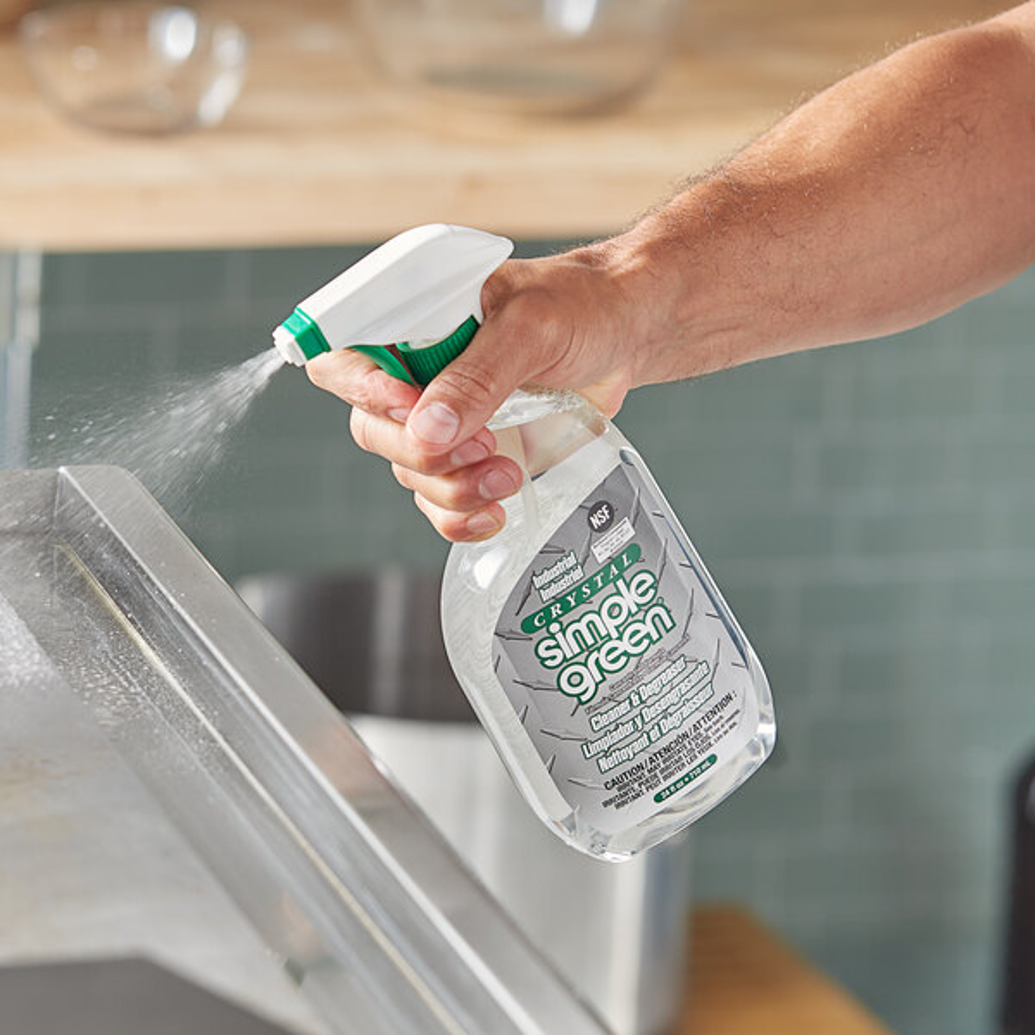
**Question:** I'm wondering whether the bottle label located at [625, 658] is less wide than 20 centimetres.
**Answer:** yes

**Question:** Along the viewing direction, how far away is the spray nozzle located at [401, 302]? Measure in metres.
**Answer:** about 0.95 metres

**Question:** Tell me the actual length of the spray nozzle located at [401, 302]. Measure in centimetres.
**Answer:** about 10 centimetres

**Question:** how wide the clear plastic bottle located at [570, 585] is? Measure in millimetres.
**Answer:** about 105 millimetres

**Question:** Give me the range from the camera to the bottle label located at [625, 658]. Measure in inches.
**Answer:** about 41 inches

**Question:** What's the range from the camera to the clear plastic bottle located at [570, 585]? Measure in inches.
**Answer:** about 40 inches

